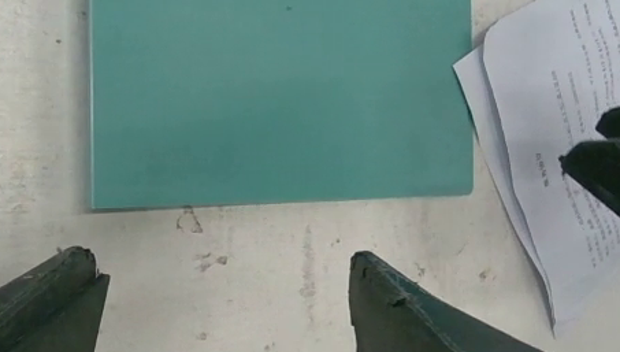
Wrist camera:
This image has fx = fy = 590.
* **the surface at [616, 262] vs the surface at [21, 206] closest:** The surface at [21, 206].
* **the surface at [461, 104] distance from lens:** 0.365 metres.
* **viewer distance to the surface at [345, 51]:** 0.311 metres.
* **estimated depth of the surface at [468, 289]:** 0.368 metres.
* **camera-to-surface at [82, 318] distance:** 0.126 metres.
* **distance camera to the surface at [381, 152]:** 0.325 metres.
